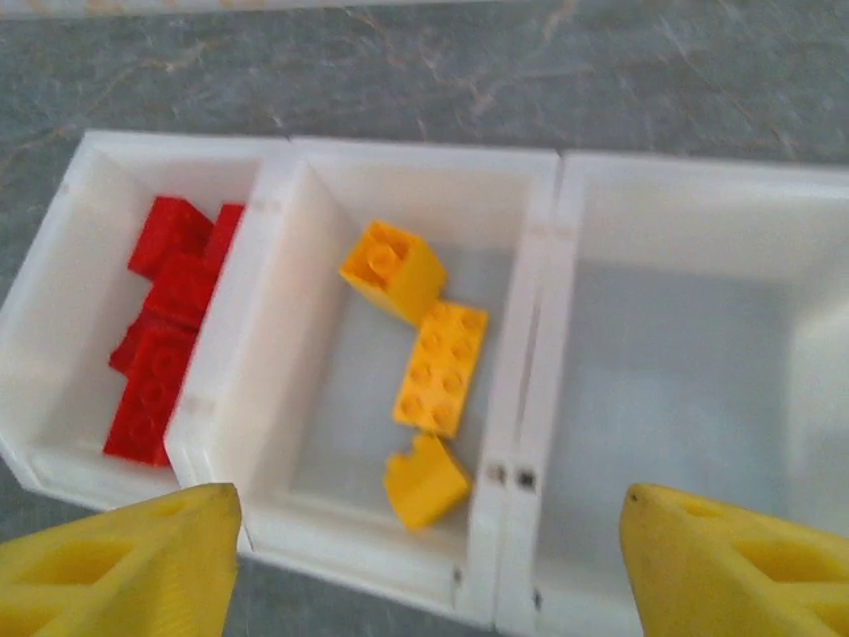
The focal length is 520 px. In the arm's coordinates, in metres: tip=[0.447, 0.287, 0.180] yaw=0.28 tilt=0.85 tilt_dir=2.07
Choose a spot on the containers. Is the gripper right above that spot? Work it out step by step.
Containers: pixel (537, 319)
Where the gripper would land: (489, 511)
Error right in the image ≈ 0.020 m
Error up in the image ≈ 0.063 m
Image right, in the arm's axes = (cos(yaw), sin(yaw)) = (cos(0.28), sin(0.28)) = (0.961, 0.276)
Image up, in the arm's axes = (-sin(yaw), cos(yaw)) = (-0.276, 0.961)
Move = error right × image right + error up × image up = 0.020 × (0.961, 0.276) + 0.063 × (-0.276, 0.961) = (0.002, 0.066) m
Target = tip + move = (0.447, 0.287) + (0.002, 0.066) = (0.449, 0.353) m
Distance to move = √(0.002² + 0.066²) = 0.066 m
Lined up (within 0.02 m)? 0.066 ≥ 0.02, so no
